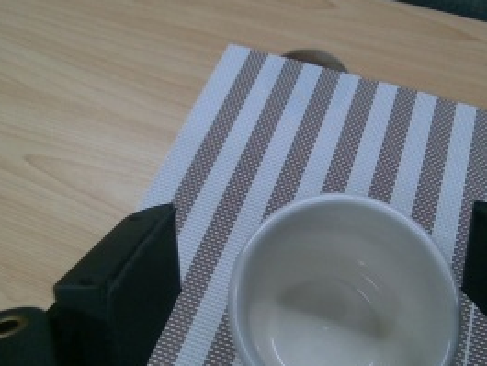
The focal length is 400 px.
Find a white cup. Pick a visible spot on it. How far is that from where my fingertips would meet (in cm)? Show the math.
Where the fingertips would meet: pixel (319, 221), depth ≈ 11.2 cm
White cup: pixel (344, 298), depth ≈ 13.7 cm
Forward = object depth - fingertip depth = 13.7 - 11.2 = 2.5 cm
Right of the fingertips ≈ 1.1 cm
Down from the fingertips ≈ 2.8 cm
Straight-line distance = √(forward² + right² + down²) = √(2.5² + 1.1² + 2.8²) = 3.9 cm
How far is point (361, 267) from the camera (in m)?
0.13
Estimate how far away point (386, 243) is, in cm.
12.5
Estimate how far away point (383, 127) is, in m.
0.22
